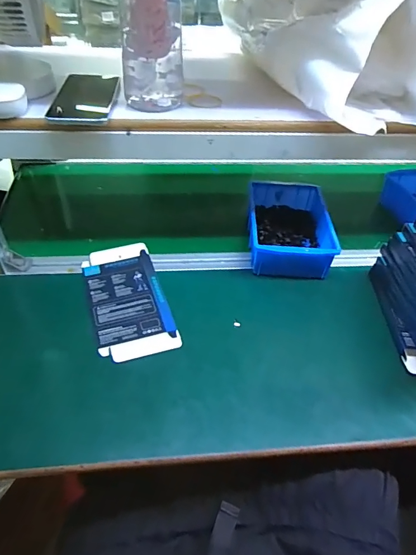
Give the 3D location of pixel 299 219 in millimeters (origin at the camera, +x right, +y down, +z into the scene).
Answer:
(181, -114, 780)

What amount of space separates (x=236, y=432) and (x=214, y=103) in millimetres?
450

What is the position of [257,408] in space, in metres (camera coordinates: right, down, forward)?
(0.062, 0.164, 0.495)

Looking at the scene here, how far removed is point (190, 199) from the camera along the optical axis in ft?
2.945

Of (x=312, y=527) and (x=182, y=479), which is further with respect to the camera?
(x=182, y=479)

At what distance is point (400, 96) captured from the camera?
0.585 m

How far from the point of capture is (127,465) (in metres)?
0.433

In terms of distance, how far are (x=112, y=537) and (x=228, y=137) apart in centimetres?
52.7

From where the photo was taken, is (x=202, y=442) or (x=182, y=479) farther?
(x=182, y=479)

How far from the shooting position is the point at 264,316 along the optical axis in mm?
606

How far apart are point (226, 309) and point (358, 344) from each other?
20.1cm

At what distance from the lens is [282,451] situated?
17.65 inches

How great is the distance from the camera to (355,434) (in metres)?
0.478

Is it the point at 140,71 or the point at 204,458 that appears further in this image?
the point at 140,71

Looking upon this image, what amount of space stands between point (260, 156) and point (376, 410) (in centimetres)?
37.4

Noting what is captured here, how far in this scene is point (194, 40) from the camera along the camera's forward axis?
3.018 feet

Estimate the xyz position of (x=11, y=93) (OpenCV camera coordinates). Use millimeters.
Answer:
(-249, -233, 501)

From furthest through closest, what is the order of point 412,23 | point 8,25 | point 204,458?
point 412,23
point 8,25
point 204,458

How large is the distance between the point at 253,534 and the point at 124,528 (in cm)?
15.7

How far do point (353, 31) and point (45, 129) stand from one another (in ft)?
1.274

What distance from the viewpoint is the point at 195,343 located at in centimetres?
54.0

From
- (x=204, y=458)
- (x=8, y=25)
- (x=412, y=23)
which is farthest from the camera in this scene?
(x=412, y=23)

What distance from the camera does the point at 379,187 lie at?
32.88 inches
